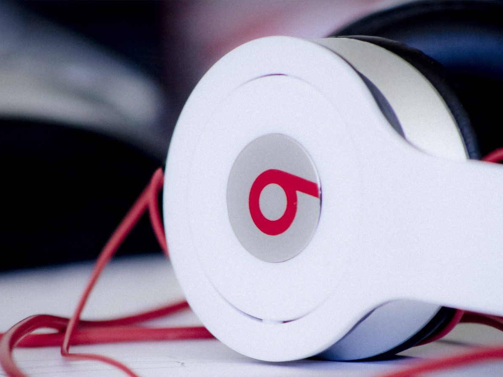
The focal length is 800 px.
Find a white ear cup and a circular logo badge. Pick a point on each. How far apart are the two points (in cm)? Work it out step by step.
White ear cup: pixel (326, 136), depth ≈ 16.4 cm
Circular logo badge: pixel (273, 198), depth ≈ 17.2 cm
Difference in the image plane ≈ 1.7 cm
Depth difference = 17.2 - 16.4 = 0.8 cm
Total distance = √(difference in the image plane² + depth difference²) = √(1.7² + 0.8²) = 1.9 cm
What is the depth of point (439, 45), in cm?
21.4
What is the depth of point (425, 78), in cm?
16.8
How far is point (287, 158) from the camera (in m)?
0.17
